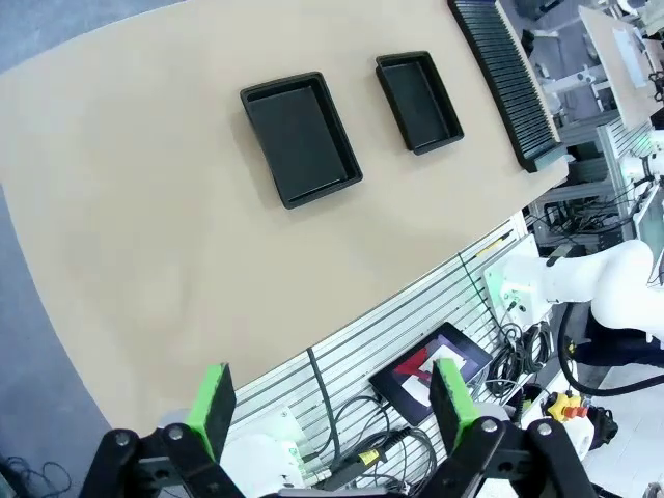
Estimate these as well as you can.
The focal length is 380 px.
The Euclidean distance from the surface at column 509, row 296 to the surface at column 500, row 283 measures 4.2 centimetres.
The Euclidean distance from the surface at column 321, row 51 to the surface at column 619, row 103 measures 148.2 centimetres.
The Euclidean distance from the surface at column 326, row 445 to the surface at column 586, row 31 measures 450.2 centimetres.
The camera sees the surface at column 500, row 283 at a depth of 92.8 centimetres.
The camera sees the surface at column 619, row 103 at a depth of 121.4 centimetres.
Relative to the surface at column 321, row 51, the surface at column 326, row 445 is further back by 9.4 centimetres.
